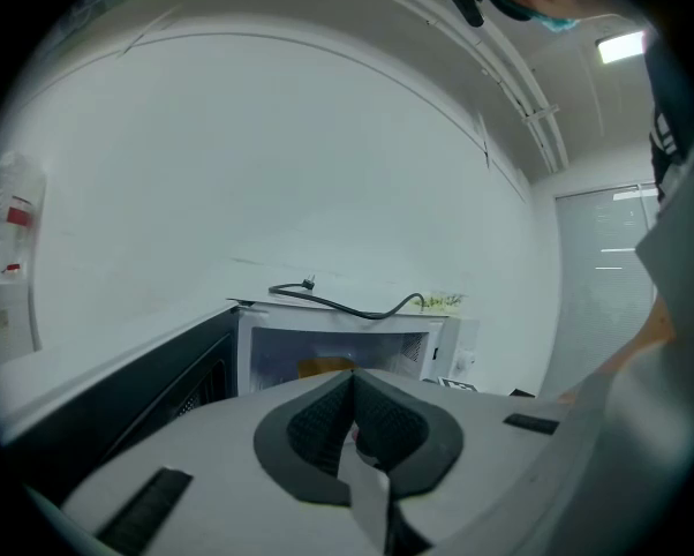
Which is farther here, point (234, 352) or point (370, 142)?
point (370, 142)

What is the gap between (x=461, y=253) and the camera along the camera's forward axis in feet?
2.647

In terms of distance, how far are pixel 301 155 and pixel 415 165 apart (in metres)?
0.525

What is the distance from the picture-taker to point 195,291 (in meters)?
0.421

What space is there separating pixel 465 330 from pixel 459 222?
0.740 m

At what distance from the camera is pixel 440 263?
29.27 inches

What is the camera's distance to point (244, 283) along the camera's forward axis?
18.64 inches

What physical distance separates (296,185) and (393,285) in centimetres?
49.5

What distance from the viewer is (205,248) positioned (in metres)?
0.435

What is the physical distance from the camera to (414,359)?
0.342m

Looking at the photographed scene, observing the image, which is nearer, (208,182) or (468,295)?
(208,182)

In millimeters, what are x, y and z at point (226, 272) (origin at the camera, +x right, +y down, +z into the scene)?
(-354, -16, 457)

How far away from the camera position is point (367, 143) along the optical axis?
61.5cm

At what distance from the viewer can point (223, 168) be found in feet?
1.443

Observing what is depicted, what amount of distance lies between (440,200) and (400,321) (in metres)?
0.768

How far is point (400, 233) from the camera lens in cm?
66.3

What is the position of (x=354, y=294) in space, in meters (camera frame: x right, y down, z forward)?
(0.025, 0.057, 0.591)

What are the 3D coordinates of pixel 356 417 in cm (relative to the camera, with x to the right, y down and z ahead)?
(0.5, 8.8, 9.2)

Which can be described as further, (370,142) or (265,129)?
(370,142)

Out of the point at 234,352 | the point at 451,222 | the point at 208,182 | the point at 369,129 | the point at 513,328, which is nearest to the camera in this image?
the point at 234,352

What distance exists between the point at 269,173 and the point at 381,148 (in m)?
0.475

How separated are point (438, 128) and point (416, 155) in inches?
15.62

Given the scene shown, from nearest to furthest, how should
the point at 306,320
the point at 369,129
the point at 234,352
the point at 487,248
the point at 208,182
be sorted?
1. the point at 234,352
2. the point at 306,320
3. the point at 208,182
4. the point at 369,129
5. the point at 487,248
